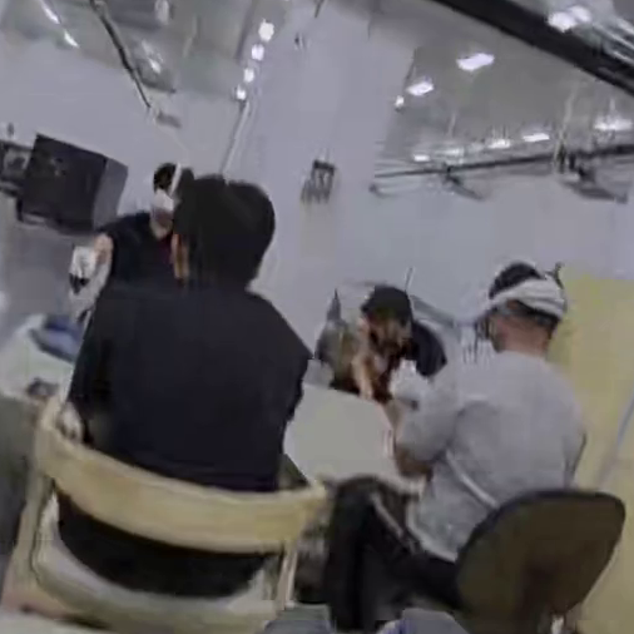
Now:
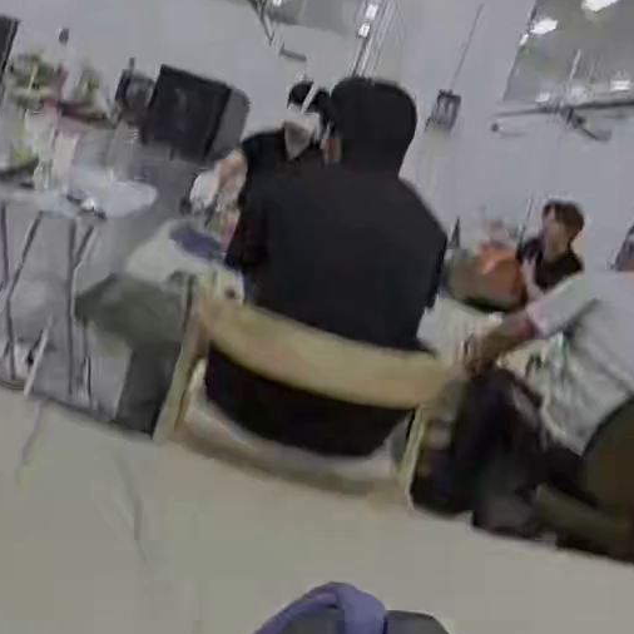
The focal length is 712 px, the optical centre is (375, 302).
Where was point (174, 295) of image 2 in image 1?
[31, 410]
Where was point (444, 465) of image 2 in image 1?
[324, 571]
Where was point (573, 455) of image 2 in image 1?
[446, 563]
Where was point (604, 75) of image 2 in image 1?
[481, 134]
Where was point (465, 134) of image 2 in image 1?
[342, 199]
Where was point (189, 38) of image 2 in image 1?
[66, 104]
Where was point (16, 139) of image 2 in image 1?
out of view
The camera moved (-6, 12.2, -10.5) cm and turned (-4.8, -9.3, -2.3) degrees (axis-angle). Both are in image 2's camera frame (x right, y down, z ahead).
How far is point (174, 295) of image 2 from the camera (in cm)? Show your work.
Same point in image 1: (31, 410)
Lens distortion: too large to triangulate
Depth ~ 201.6 cm
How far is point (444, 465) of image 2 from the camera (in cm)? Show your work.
Same point in image 1: (324, 571)
Lens distortion: too large to triangulate
Depth ~ 215.5 cm
